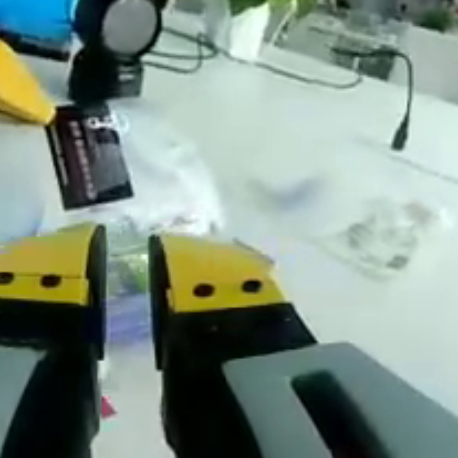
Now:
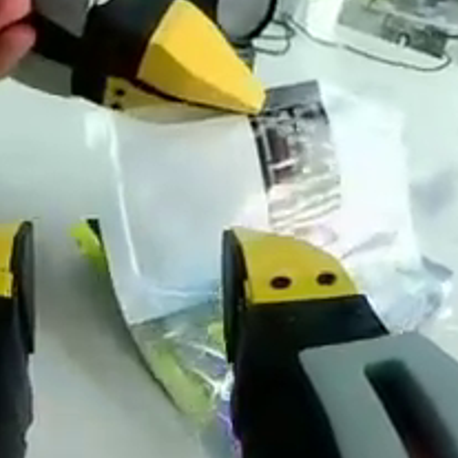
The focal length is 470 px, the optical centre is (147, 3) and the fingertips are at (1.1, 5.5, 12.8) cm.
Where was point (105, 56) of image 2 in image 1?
out of view
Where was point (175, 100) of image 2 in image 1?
out of view
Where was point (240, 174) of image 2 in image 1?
[43, 165]
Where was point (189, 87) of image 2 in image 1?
out of view
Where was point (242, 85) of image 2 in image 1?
[34, 103]
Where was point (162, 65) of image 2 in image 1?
out of view
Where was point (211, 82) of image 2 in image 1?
[8, 100]
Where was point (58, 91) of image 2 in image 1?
out of view
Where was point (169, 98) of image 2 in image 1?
out of view
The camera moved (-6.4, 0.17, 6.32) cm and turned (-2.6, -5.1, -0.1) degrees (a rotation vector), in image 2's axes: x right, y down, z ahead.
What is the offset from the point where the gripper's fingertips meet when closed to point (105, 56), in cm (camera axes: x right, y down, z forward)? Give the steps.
Match in image 1: out of view, so can't triangulate
Depth by eye: about 14.9 cm
Right of the camera = (x - centre x) * depth / focal length = (105 - 147) * 14.9 / 470 = -1.3 cm
Down from the camera = (y - centre y) * depth / focal length = (56 - 3) * 14.9 / 470 = 1.7 cm
Offset = (right, down, depth) - fingertips = (-1.3, 1.7, 14.9) - (1.1, 5.5, 12.8) = (-2.4, -3.8, 2.1) cm
Is that point where the fingertips would close? no
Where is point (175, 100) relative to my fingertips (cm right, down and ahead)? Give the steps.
Match in image 1: out of view, so can't triangulate
Depth by eye: about 14.9 cm
Right of the camera = (x - centre x) * depth / focal length = (175 - 147) * 14.9 / 470 = 0.9 cm
Down from the camera = (y - centre y) * depth / focal length = (100 - 3) * 14.9 / 470 = 3.1 cm
Offset = (right, down, depth) - fingertips = (0.9, 3.1, 14.9) - (1.1, 5.5, 12.8) = (-0.2, -2.4, 2.1) cm
Is that point where the fingertips would close? no
